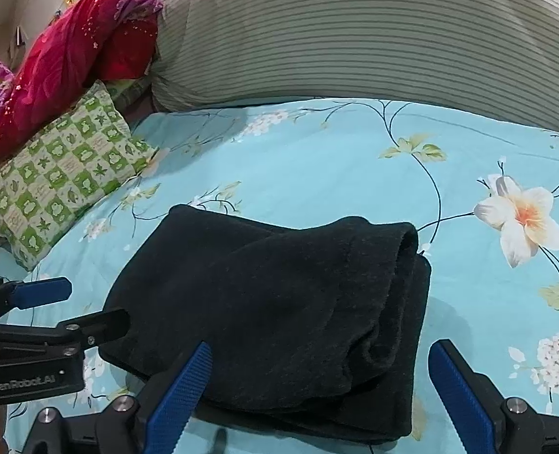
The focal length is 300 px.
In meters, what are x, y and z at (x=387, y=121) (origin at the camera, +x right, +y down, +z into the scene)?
(0.128, -0.134, 0.340)

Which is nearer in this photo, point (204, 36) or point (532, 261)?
point (532, 261)

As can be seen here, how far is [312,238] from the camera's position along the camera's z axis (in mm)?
181

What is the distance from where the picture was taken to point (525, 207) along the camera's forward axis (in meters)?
0.227

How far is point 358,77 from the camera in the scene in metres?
0.388

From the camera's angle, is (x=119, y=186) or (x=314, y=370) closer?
(x=314, y=370)

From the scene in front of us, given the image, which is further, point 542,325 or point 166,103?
point 166,103

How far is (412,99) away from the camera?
362 millimetres

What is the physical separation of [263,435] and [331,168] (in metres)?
0.272

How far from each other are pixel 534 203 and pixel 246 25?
476mm

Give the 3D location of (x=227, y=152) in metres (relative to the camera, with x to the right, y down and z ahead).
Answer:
(-0.078, -0.110, 0.433)

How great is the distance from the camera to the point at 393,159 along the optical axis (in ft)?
1.011

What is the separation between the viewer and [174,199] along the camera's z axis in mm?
404

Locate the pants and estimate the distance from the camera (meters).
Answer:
[273, 303], 0.169 meters

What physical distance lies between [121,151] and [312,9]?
0.402 meters

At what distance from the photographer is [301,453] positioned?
0.149 m

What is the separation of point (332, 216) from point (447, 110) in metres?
0.214

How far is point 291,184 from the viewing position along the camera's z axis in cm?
33.8
